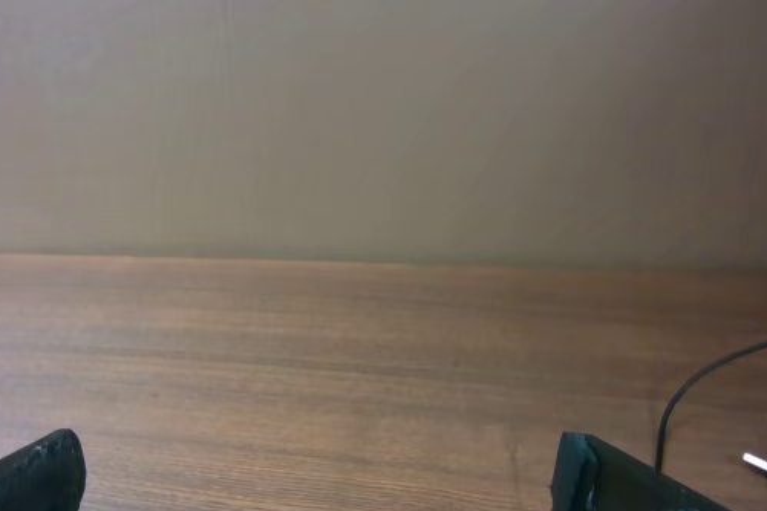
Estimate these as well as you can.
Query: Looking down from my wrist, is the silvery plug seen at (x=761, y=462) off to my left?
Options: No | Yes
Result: No
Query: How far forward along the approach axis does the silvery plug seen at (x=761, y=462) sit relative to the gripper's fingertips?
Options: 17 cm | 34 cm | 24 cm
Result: 17 cm
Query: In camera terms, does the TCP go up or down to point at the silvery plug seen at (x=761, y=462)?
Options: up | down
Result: down
